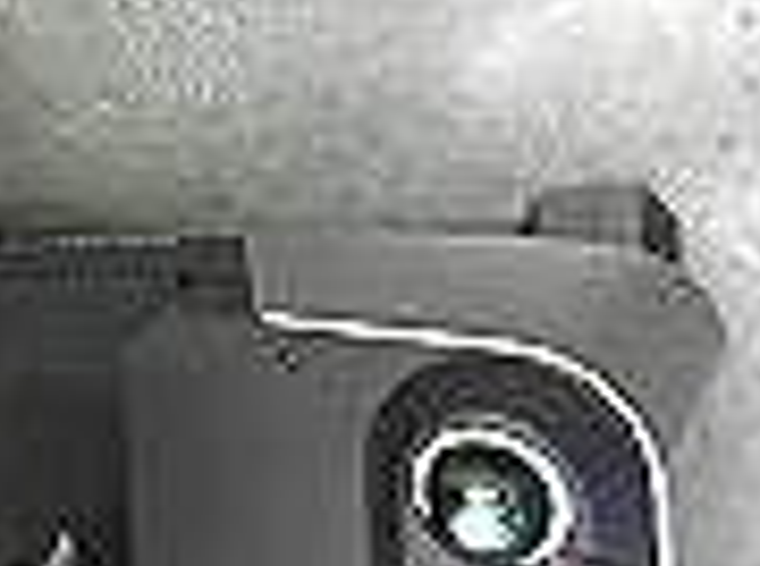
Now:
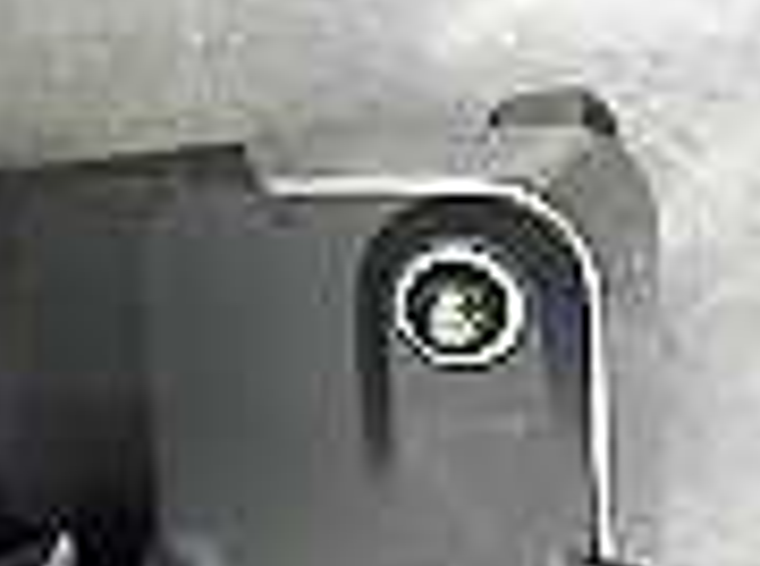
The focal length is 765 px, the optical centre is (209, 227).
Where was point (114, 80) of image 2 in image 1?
[114, 136]
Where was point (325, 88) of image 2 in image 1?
[343, 159]
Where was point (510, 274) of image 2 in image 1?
[555, 466]
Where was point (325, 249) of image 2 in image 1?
[331, 400]
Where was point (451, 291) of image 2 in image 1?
[481, 485]
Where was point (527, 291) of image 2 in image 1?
[575, 494]
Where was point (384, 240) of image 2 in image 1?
[401, 402]
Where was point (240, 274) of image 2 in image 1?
[232, 420]
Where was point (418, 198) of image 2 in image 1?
[444, 351]
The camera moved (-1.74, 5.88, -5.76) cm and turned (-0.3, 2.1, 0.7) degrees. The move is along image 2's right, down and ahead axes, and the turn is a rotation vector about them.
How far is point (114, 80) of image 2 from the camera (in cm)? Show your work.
Match in image 1: (114, 136)
Lens distortion: small
Without the rotation = (114, 136) rotated by (0.3, -2.1, -0.7) degrees = (84, 133)
Shift in y = 133 - 80 = 53 px
Pixels from centre = 133 - 227 = -94 px
Depth = (focal length × move down - pixels from centre × move ahead) / shift = (765 × 5.88 - (-94) × (-5.76)) / 53 = (4498.2 - 541.44) / 53 = 3956.76 / 53 = 74.7 cm
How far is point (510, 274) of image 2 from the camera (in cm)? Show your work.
Match in image 1: (555, 466)
Lens distortion: small
Without the rotation = (555, 466) rotated by (0.3, -2.1, -0.7) degrees = (524, 454)
Shift in y = 454 - 274 = 180 px
Pixels from centre = 454 - 227 = 227 px
Depth = (focal length × move down - pixels from centre × move ahead) / shift = (765 × 5.88 - 227 × (-5.76)) / 180 = (4498.2 - (-1307.52)) / 180 = 5805.72 / 180 = 32.3 cm
